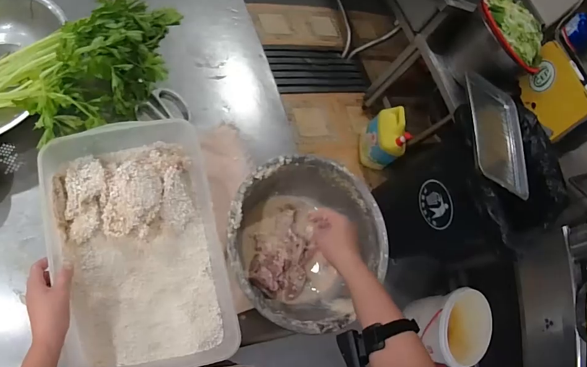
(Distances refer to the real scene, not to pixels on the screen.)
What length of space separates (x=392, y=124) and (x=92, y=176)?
130.5cm

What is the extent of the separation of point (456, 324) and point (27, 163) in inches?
58.32

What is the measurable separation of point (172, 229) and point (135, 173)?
105 mm

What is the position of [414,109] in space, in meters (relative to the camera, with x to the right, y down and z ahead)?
(0.690, -0.409, 2.025)

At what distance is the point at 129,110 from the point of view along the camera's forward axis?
0.617 metres

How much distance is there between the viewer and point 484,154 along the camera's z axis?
120.0cm

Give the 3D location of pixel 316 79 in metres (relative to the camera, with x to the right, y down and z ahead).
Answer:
(0.131, -0.503, 1.836)

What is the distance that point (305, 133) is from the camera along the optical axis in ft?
5.629

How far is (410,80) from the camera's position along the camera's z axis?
76.55 inches

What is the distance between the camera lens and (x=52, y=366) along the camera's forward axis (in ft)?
1.122

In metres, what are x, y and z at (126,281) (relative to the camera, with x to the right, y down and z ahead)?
(-0.257, 0.152, 0.539)

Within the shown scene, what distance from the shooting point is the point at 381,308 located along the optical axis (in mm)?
488

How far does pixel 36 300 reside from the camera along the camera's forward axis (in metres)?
0.383

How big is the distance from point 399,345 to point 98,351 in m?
0.434

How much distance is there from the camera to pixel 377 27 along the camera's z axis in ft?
7.441

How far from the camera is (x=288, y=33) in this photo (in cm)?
191.3
